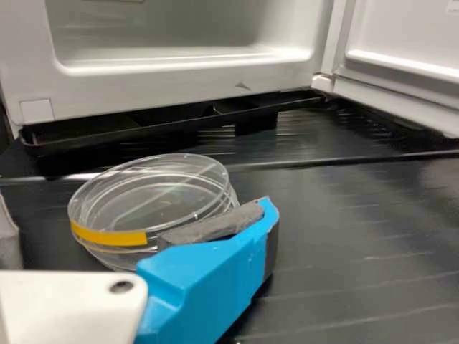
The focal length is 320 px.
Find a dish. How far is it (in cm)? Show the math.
Pixel: (154, 201)
Edge pixels: (81, 244), (216, 160)
Span in the image = sqrt((216 - 81)^2 + (244 - 160)^2) = 159 px
Real span ≈ 10.2 cm
Depth = focal length * real span / span in the image = 320 * 10.2 / 159 = 20.5 cm
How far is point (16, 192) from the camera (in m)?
0.23
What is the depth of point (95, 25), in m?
0.49
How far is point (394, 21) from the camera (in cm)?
28.9
